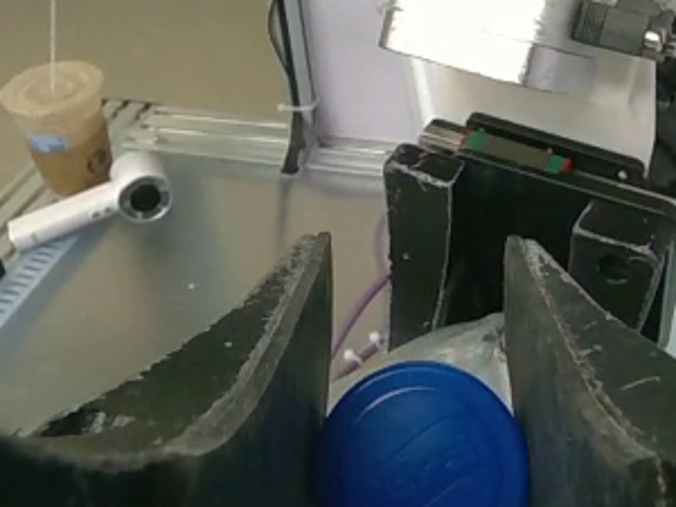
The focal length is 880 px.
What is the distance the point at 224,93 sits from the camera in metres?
1.02

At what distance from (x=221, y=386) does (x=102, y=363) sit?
0.71m

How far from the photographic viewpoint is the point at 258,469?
82mm

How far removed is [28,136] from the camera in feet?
2.86

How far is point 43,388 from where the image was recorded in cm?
75.4

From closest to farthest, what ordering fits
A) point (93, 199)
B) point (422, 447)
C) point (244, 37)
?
1. point (422, 447)
2. point (93, 199)
3. point (244, 37)

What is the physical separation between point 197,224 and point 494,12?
2.417 feet

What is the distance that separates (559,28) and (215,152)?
2.752 feet

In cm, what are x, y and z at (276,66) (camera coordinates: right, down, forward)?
(-6.6, -20.1, 93.9)

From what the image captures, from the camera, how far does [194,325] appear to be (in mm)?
790

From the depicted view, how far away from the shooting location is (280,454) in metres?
0.09

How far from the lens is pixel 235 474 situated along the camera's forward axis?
73mm

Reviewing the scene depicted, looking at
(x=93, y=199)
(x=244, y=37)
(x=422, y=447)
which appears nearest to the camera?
(x=422, y=447)

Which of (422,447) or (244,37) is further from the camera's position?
(244,37)

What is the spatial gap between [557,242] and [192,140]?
81.4 centimetres

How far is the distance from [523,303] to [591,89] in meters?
0.12

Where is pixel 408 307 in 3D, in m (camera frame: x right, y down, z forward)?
(0.021, 0.015, 0.254)

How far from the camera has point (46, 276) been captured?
85.8 centimetres

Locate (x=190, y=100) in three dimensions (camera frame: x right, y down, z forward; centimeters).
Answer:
(-17.5, -18.4, 106.1)

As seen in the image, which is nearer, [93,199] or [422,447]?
[422,447]

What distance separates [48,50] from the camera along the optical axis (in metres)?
1.09
